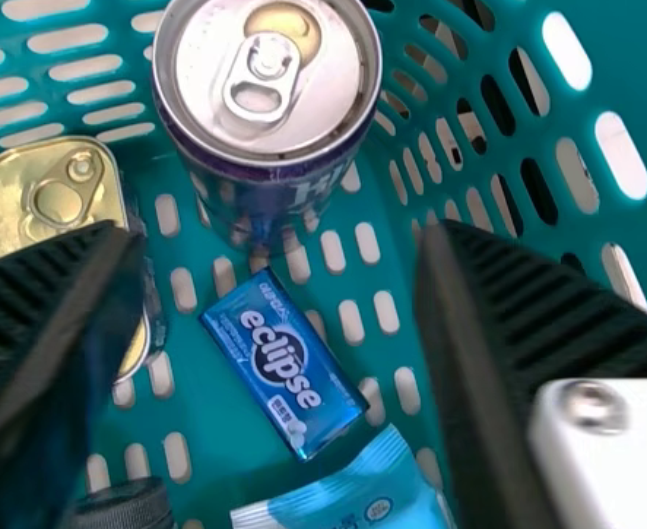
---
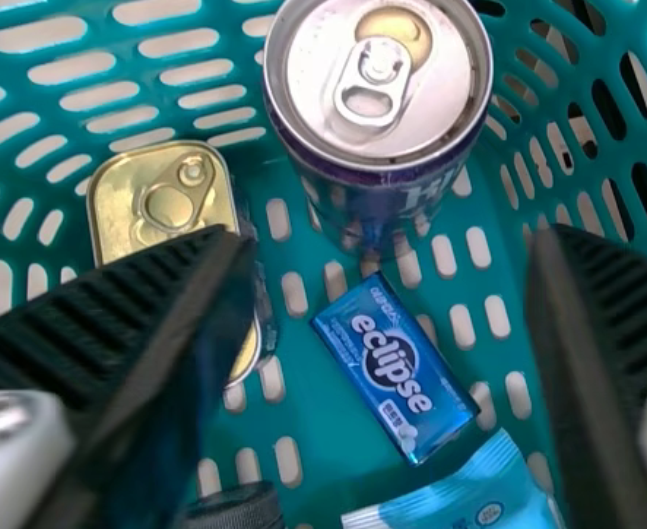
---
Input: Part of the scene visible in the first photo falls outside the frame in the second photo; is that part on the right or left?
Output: right
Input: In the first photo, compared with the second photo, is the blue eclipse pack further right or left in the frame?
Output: left
